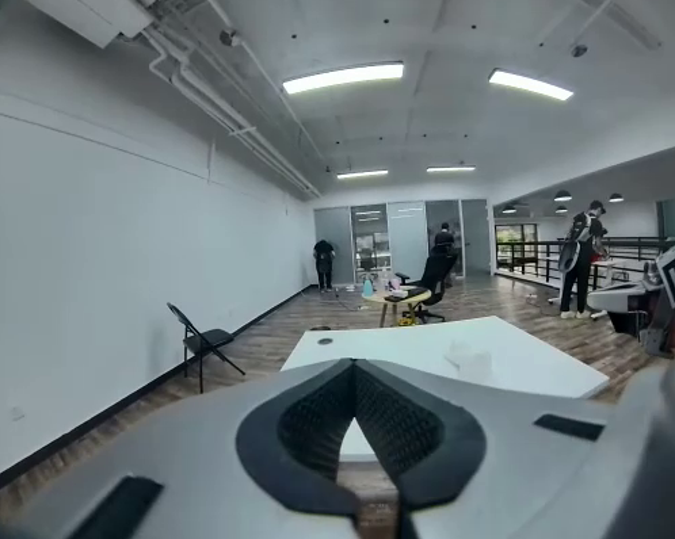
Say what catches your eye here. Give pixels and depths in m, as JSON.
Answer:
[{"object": "soap dish", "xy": [472, 358], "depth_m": 0.453}]

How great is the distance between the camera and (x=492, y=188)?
4612 mm

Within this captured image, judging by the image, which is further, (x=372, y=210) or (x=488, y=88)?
(x=372, y=210)

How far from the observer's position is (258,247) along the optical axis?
350.5 cm

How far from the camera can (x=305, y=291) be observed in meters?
5.570

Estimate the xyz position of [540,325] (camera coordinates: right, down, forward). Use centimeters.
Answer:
(253.2, 75.5, 186.4)

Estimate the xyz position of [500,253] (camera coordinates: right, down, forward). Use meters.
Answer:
(4.619, -0.401, 4.798)

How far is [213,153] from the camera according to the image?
236.8cm

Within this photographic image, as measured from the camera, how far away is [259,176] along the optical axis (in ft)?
11.626

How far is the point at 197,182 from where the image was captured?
215.2 centimetres

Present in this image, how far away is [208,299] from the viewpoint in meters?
2.324

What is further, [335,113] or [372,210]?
[372,210]

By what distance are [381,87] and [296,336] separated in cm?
406.5

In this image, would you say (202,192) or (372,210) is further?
(372,210)

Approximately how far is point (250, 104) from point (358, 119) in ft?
6.859

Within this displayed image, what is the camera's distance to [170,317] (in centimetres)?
176.7

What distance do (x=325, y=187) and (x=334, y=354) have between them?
18.813ft

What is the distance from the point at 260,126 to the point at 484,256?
635.5 cm
